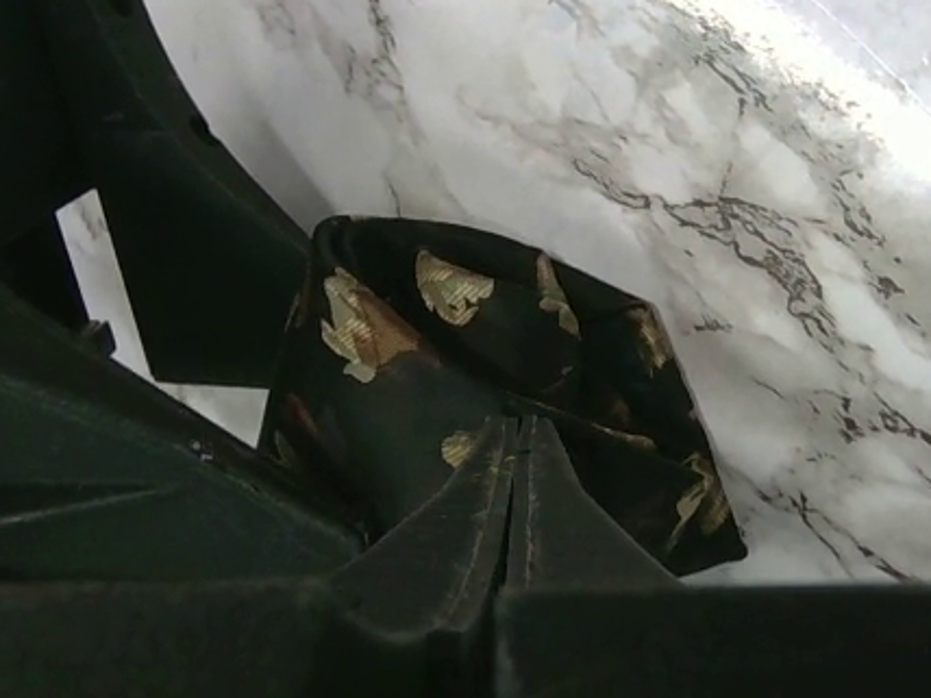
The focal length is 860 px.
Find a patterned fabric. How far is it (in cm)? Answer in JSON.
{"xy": [431, 329], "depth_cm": 16.9}
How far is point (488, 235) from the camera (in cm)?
18.8
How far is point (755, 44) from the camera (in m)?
0.173
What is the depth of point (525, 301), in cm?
17.6
